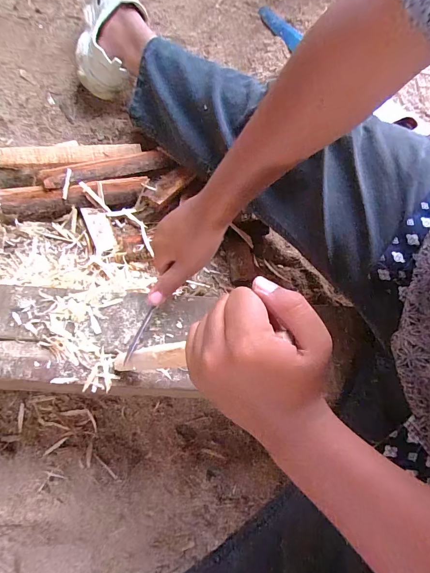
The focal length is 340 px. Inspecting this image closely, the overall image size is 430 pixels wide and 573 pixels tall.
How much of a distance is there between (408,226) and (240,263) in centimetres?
26.6

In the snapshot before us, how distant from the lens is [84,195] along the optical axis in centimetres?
58.1

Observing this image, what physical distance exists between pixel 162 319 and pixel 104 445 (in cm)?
23.2

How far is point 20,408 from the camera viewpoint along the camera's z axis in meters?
0.491

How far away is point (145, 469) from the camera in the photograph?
1.680 feet

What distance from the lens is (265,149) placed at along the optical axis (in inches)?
12.45

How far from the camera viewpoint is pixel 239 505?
1.689 feet

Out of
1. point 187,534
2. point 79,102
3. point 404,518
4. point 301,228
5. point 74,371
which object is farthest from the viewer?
point 79,102

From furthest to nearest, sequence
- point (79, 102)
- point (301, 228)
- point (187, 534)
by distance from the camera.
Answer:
1. point (79, 102)
2. point (187, 534)
3. point (301, 228)

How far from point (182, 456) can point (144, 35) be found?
0.735 meters

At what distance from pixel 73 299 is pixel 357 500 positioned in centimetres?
36.2

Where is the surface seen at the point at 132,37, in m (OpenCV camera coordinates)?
(-0.149, -0.449, 0.613)

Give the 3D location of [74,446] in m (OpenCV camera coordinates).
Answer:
(-0.207, 0.235, 0.506)

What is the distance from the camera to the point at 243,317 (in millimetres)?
222

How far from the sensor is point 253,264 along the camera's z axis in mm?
578

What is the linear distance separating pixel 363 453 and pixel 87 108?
73.4cm

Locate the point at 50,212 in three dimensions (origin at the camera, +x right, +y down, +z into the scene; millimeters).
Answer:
(-279, -126, 578)

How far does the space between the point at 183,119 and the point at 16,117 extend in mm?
361

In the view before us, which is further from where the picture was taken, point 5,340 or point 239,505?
point 239,505

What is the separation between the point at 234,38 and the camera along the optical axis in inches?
29.50

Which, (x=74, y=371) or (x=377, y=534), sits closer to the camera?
(x=377, y=534)

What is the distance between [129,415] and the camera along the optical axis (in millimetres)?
509

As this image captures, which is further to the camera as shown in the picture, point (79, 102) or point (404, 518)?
point (79, 102)
